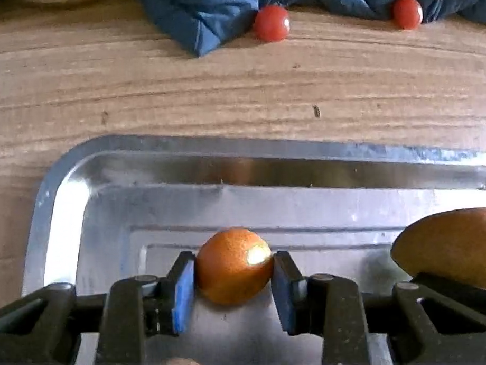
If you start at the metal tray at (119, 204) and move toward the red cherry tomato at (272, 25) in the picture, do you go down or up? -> Up
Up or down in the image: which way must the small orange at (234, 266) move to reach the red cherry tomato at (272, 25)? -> Up
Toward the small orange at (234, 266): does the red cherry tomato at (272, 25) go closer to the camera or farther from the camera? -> Closer
